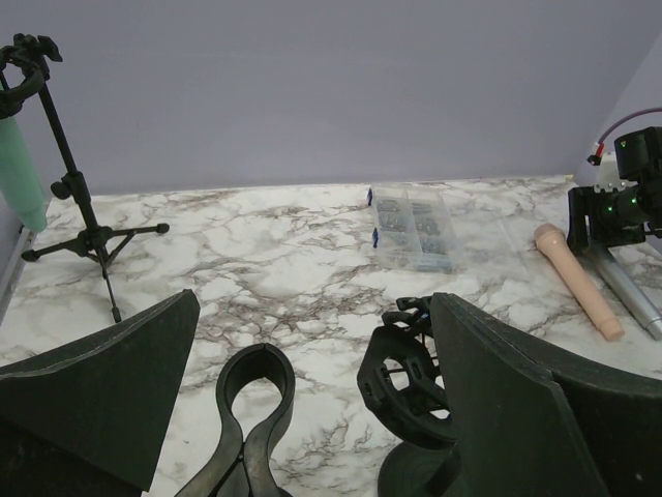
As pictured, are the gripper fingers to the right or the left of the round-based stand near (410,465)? Left
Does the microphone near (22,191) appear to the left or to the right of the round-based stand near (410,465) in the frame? Left
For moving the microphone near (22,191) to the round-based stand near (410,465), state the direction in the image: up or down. Down
